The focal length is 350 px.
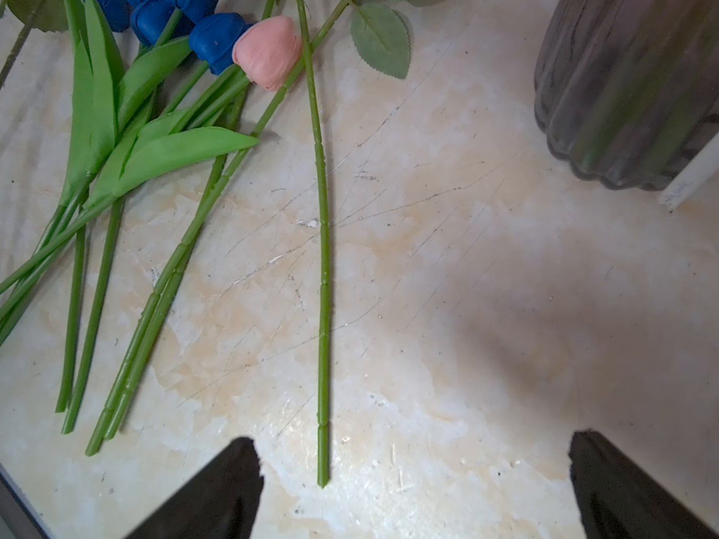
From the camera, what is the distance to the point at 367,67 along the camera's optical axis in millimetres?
240

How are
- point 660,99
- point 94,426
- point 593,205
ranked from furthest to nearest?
point 94,426 > point 593,205 > point 660,99

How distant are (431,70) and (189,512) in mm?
237

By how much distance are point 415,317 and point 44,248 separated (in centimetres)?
26.7

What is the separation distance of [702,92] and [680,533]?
4.94 inches

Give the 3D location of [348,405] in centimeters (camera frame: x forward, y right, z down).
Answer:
(20.5, -0.5, 7.3)

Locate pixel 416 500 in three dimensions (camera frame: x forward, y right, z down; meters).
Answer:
(0.183, 0.031, 0.114)

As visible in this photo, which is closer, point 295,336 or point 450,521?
point 450,521

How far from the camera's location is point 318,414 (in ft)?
0.674

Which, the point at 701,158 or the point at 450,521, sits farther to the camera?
the point at 450,521

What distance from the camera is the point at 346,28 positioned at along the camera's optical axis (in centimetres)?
25.1

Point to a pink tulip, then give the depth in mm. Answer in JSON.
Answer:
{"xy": [270, 49], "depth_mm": 232}

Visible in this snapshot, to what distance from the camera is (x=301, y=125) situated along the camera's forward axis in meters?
0.250

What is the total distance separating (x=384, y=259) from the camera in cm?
21.2

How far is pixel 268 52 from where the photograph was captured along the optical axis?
232 mm

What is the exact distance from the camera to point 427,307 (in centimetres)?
19.8

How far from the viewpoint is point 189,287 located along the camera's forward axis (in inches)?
10.11

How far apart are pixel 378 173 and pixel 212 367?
0.157 metres

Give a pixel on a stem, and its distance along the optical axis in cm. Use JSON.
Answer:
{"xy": [324, 335], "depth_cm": 21.2}
